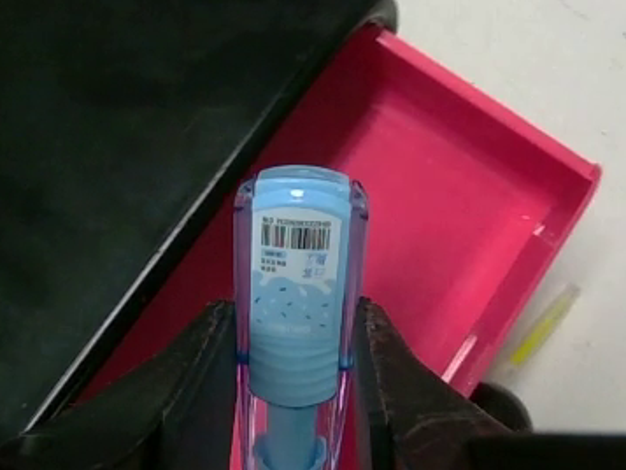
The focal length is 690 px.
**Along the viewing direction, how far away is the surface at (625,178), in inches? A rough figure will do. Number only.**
14

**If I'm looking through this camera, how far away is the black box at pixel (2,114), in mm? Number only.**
192

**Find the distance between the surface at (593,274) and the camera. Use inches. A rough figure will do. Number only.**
14

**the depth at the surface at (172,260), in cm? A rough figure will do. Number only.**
18

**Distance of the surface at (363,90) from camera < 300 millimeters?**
Yes.

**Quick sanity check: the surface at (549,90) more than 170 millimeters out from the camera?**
Yes.

